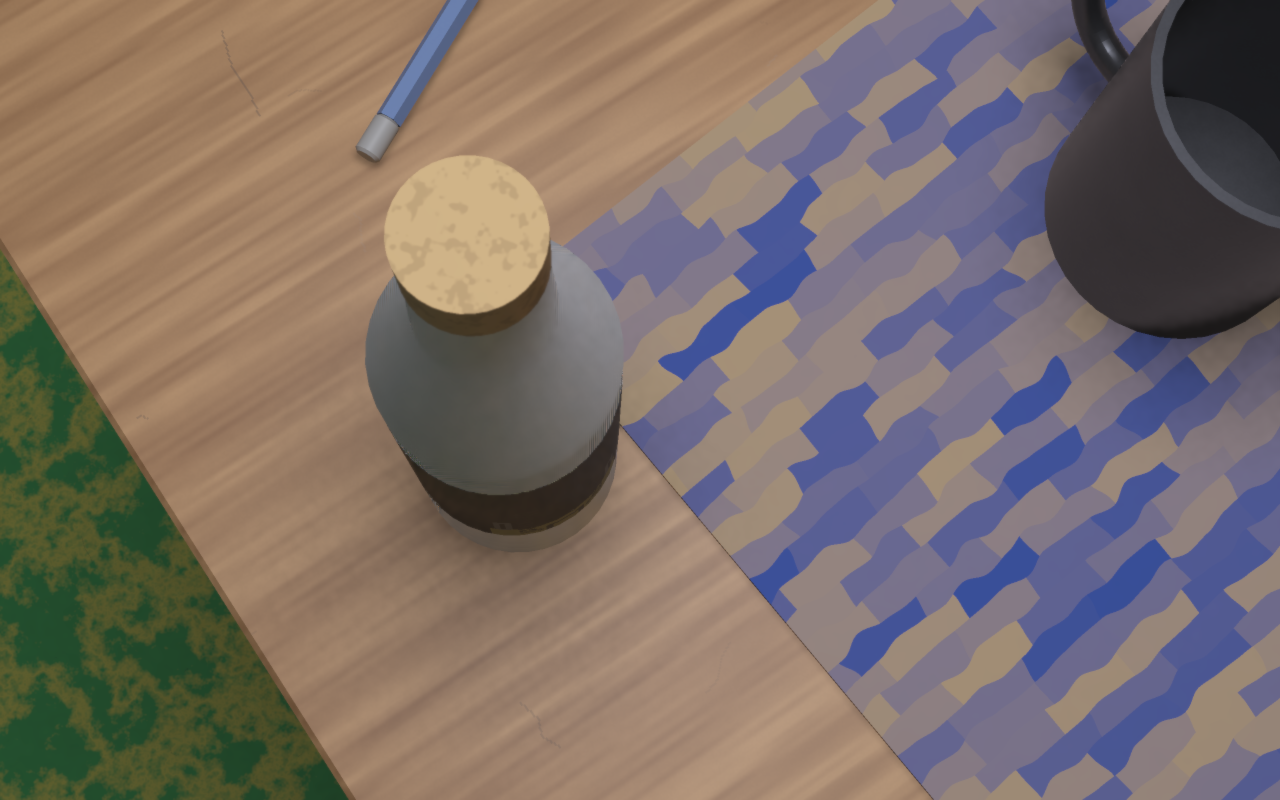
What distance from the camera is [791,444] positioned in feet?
1.816

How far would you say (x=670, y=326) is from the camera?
0.560m

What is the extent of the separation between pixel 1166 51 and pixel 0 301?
121.5 cm

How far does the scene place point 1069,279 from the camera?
22.26 inches

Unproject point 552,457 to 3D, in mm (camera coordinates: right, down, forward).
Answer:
(-20, 13, 410)

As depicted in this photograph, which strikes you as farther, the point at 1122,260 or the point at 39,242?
the point at 39,242

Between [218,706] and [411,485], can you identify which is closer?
[411,485]

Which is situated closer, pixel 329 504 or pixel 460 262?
pixel 460 262

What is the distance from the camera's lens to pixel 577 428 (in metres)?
0.407

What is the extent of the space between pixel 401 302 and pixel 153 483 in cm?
19.4

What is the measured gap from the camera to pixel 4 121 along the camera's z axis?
22.47 inches

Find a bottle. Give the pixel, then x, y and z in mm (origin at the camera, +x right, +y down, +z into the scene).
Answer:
(495, 358), at (-29, -8, 360)

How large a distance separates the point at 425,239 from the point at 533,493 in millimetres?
125

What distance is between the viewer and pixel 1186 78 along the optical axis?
1.840ft

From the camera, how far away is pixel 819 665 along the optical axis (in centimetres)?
54.2

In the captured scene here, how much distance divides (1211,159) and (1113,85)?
83 millimetres

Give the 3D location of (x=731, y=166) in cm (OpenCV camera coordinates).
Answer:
(2.9, -7.4, 57.1)

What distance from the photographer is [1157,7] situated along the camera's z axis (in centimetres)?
58.6
